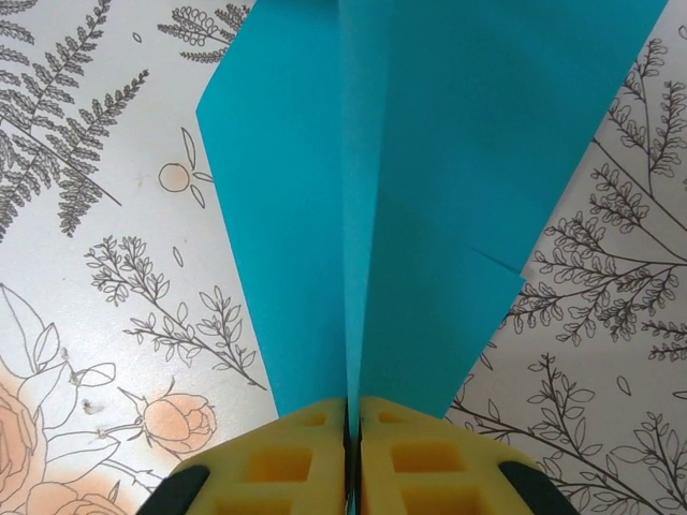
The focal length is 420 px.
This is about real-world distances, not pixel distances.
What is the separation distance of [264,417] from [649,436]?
0.336ft

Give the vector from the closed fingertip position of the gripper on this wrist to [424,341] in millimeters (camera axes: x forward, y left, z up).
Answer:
(16, -19, 14)

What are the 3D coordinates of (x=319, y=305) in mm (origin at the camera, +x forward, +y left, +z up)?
(110, 7, -13)

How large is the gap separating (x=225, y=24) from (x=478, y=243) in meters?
0.092

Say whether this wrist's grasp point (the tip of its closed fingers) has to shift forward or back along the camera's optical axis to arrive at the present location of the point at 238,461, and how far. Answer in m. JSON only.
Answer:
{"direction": "back", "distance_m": 0.029}

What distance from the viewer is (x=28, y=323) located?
112mm

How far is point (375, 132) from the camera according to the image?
11.2 centimetres

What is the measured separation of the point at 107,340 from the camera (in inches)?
4.38

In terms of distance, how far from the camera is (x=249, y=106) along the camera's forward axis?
11.3 centimetres

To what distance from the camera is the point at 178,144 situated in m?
0.114

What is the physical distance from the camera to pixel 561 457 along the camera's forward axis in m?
0.110

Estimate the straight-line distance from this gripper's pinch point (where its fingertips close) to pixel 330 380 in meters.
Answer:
0.016

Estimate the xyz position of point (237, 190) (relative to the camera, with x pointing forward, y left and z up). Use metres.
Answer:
(0.112, 0.029, 0.018)

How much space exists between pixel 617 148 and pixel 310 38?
89mm

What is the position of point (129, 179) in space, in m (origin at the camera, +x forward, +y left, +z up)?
(0.113, 0.059, 0.021)

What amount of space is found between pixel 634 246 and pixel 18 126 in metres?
0.172

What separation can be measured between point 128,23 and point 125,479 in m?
0.124

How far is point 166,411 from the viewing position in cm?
11.0

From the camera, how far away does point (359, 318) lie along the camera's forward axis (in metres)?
0.109

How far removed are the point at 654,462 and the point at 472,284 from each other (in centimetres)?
6.8

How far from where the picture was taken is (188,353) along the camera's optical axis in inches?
4.38

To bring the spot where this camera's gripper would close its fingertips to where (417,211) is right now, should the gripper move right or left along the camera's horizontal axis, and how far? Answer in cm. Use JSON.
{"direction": "right", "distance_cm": 1.7}
